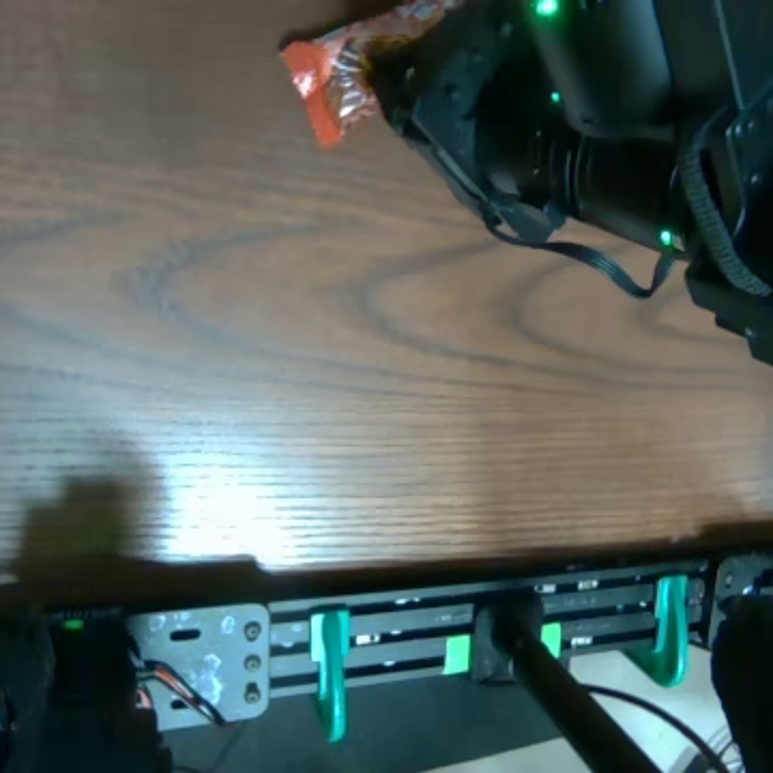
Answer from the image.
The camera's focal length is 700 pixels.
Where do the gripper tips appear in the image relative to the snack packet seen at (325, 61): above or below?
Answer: below
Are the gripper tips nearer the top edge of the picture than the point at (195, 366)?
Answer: no
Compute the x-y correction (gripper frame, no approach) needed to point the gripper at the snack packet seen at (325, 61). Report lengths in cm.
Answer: 2.9 left / 6.6 up
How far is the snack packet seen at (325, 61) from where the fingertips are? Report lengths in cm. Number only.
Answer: 33.0
